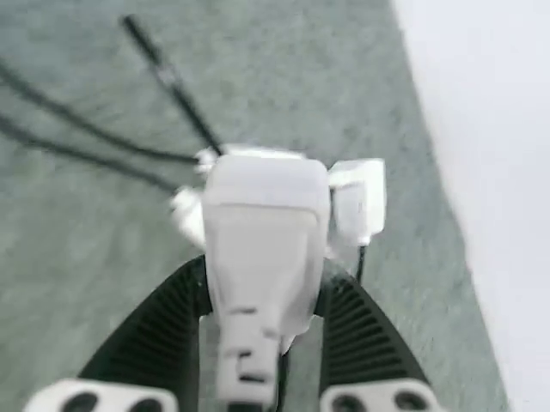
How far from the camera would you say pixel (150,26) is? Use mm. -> 201 mm
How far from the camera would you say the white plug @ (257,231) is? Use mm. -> 107 mm
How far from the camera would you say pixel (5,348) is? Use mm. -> 163 mm
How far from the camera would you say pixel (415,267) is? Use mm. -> 333 mm
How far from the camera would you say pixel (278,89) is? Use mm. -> 247 mm
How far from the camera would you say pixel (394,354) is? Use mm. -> 86 mm
